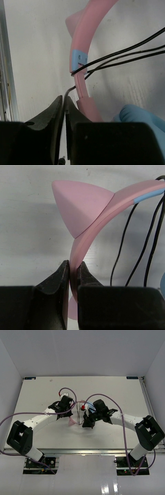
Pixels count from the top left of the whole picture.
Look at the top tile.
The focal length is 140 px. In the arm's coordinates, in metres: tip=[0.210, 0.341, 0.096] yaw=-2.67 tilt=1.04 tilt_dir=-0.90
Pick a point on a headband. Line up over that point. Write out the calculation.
Headband: at (79, 37)
Going straight down, the gripper lands at: (80, 99)
Offset right in the image ~ 0.021 m
Offset up in the image ~ 0.065 m
Image right, in the arm's axes = (cos(yaw), sin(yaw)) = (cos(-2.67), sin(-2.67)) = (-0.891, -0.454)
Image up, in the arm's axes = (-sin(yaw), cos(yaw)) = (0.454, -0.891)
Move = offset right * image right + offset up * image up = 0.021 * (-0.891, -0.454) + 0.065 * (0.454, -0.891) = (0.011, -0.067) m
New position = tip + move = (0.210, 0.341) + (0.011, -0.067) = (0.221, 0.274) m
Distance to move = sqrt(0.011**2 + (-0.067)**2) = 0.068 m
Already lined up (within 0.02 m)? 0.068 >= 0.02, so no
